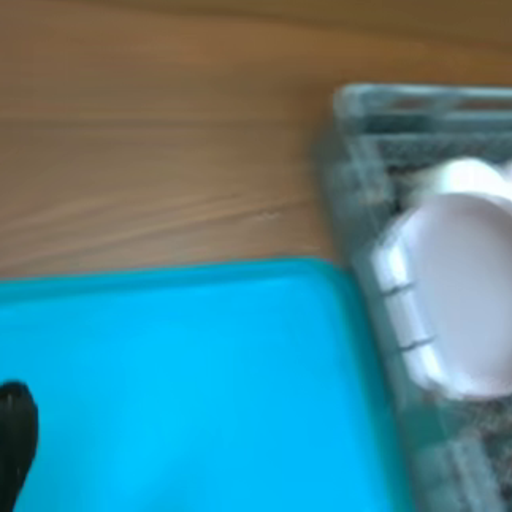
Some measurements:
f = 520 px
Query: How far sideways must you move the gripper to be aligned with the teal tray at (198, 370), in mm? A rough figure will do.
Result: Best guess: 76 mm to the left.
Query: Moving forward 140 mm along where it's aimed, does the hand stay short of the teal tray? (yes/no)
Result: yes
